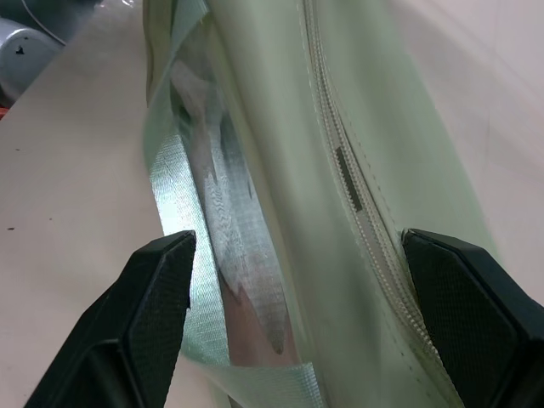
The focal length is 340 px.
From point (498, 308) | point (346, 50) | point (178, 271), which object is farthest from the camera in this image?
point (346, 50)

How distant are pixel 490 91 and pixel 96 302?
1.340 ft

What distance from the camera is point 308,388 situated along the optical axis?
0.320 ft

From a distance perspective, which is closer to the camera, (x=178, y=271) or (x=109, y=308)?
(x=109, y=308)

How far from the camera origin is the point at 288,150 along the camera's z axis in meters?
0.094

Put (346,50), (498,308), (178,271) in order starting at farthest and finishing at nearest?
(346,50), (178,271), (498,308)

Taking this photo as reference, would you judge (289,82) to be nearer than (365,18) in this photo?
Yes

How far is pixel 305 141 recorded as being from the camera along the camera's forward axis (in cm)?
9.5

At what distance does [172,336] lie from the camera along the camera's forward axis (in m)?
0.079

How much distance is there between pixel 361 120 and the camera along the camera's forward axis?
0.108 metres

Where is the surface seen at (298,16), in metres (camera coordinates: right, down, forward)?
(0.009, -0.057, 0.100)

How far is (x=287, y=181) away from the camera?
94 mm

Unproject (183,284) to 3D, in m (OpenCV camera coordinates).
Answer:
(-0.022, 0.021, 0.089)

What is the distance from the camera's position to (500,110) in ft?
1.114

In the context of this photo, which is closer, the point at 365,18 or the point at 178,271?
the point at 178,271

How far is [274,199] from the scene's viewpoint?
0.097m

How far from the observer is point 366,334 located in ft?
0.290

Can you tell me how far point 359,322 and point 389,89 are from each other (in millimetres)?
83

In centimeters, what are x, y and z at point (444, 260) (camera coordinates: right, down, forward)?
(4.1, 1.3, 7.8)

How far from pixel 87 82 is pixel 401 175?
0.211 meters

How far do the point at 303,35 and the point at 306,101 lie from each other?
21mm

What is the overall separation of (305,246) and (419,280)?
0.031 metres

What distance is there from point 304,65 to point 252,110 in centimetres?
2.0
